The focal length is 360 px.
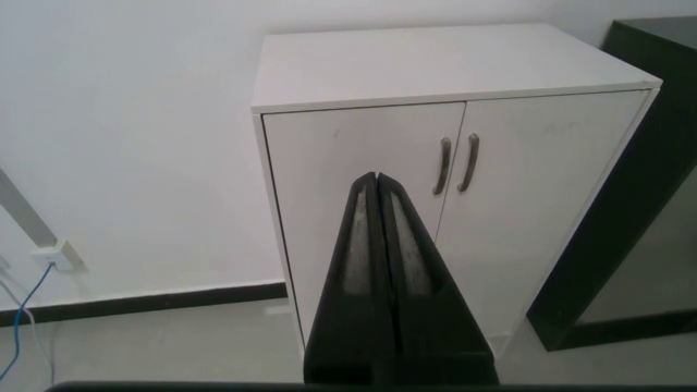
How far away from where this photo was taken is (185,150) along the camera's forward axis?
2.470 ft

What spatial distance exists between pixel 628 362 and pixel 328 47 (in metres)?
1.167

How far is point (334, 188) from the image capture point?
50.1 centimetres

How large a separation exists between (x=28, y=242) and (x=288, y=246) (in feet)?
2.365

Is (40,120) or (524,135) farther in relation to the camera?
(40,120)

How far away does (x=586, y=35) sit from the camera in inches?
27.91

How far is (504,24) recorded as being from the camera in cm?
67.4

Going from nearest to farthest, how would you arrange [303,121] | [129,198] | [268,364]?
[303,121], [129,198], [268,364]

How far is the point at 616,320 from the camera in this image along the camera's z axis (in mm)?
945

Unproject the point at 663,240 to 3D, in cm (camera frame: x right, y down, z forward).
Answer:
(60.8, 7.5, 69.0)

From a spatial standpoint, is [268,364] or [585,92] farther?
[268,364]

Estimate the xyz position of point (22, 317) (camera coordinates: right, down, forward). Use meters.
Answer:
(-0.925, 0.331, 1.021)

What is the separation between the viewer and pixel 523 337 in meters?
1.042

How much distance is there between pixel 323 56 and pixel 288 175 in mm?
191

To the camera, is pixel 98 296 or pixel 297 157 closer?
pixel 297 157

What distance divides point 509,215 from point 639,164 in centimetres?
28.1

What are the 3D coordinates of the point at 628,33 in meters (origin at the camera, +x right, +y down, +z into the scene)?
(0.513, -0.307, 0.656)

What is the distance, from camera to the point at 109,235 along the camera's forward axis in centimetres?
87.4

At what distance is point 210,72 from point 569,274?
2.954 ft

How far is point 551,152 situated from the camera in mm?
519

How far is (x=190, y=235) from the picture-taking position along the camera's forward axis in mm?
907

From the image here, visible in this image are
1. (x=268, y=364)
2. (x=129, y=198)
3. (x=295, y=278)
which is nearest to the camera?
(x=295, y=278)

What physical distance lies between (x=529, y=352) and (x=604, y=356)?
0.213 meters
